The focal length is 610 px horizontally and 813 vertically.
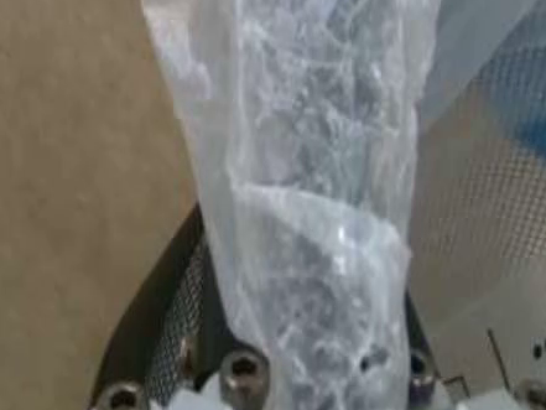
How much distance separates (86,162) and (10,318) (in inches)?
3.91

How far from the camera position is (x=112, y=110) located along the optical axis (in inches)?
17.63

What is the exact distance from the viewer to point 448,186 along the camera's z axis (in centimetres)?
25.6

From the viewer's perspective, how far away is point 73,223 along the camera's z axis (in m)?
0.41

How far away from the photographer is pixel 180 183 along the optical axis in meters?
0.45

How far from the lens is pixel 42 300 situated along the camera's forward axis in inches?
15.08

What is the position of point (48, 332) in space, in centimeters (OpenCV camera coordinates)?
(-14.3, 6.2, 37.8)

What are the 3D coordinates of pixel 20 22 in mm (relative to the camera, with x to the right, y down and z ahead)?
(-188, -102, 444)

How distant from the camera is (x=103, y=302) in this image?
0.40 m

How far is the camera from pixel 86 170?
0.42 m

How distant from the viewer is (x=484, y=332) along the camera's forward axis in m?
0.27

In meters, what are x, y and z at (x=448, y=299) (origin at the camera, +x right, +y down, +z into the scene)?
(0.079, 0.032, 0.276)

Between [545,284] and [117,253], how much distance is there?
272 millimetres

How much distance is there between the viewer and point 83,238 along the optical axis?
16.04 inches
